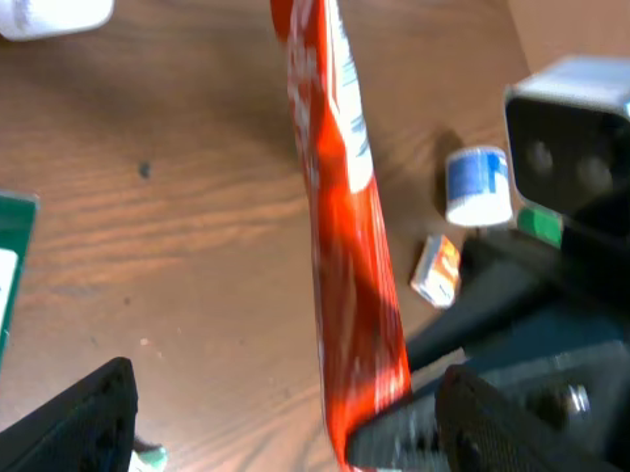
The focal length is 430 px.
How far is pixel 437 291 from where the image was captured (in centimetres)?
51.6

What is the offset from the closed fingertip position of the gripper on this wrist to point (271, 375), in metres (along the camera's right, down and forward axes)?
(-0.036, 0.098, 0.307)

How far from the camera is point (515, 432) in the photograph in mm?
66

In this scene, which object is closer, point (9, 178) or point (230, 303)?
point (9, 178)

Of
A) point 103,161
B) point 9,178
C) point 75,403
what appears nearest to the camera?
point 75,403

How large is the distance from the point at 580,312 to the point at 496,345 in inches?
1.19

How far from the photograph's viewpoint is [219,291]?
0.385 metres

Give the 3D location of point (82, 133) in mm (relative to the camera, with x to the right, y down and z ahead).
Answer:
(-190, -84, 337)

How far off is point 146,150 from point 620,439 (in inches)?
14.24

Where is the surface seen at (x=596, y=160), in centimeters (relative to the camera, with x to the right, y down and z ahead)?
(7.2, -1.9, 11.3)

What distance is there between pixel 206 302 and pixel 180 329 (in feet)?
0.108

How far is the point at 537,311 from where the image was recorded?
142mm

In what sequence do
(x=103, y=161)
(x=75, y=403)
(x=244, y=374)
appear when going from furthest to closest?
(x=244, y=374)
(x=103, y=161)
(x=75, y=403)

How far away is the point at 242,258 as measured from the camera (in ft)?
1.326

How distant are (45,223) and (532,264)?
1.059 feet

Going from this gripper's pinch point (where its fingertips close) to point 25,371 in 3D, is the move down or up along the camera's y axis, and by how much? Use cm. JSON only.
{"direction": "down", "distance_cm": 6.3}

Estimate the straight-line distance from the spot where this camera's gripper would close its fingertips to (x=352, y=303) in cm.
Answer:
3.0

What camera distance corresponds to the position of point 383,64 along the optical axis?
57.0cm

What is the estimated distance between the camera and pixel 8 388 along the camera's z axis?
0.925ft

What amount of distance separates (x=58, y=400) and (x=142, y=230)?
301mm

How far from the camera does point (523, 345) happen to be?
0.404 ft

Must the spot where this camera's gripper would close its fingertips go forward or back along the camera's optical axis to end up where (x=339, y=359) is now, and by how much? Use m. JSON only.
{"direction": "forward", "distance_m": 0.021}

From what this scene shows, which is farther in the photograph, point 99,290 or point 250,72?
point 250,72

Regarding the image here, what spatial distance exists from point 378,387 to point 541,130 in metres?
0.086

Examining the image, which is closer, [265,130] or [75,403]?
[75,403]

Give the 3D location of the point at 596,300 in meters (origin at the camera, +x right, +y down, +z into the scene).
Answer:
(0.087, 0.020, 0.136)

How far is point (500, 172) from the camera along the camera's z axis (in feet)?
1.781
